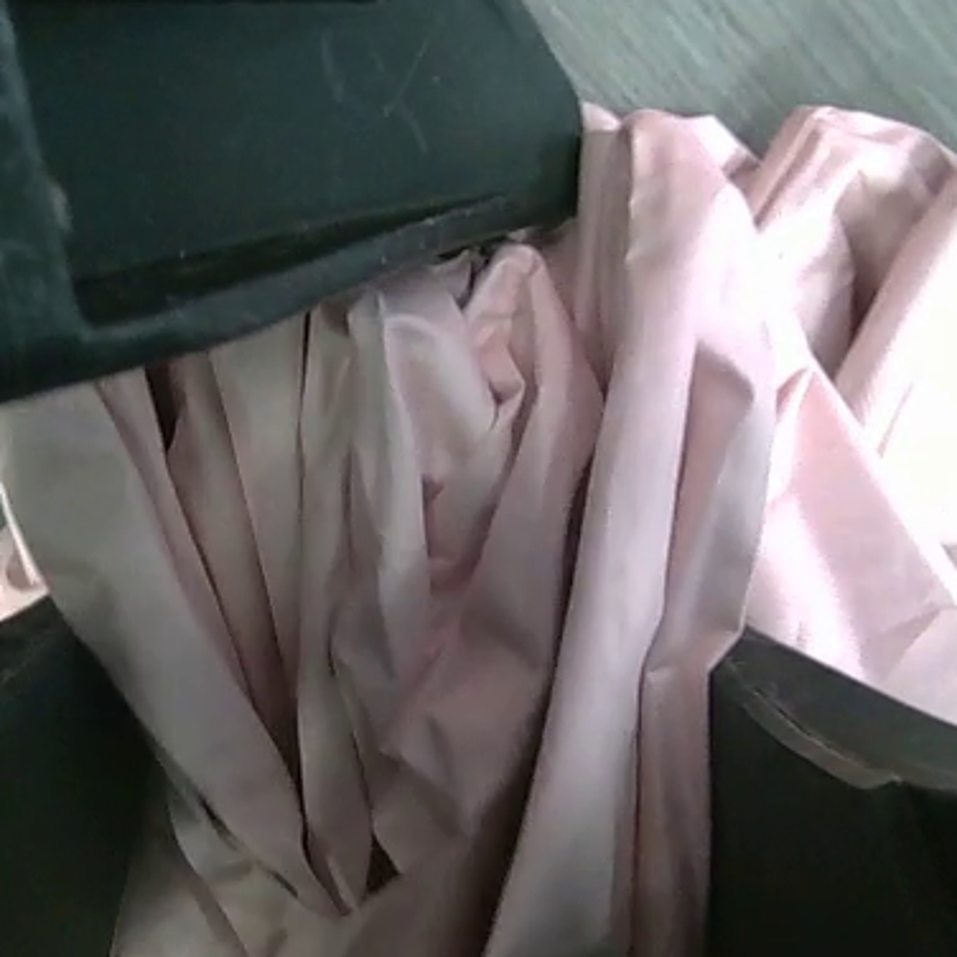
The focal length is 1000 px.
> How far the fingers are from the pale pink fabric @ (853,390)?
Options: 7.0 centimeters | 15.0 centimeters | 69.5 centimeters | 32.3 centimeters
7.0 centimeters
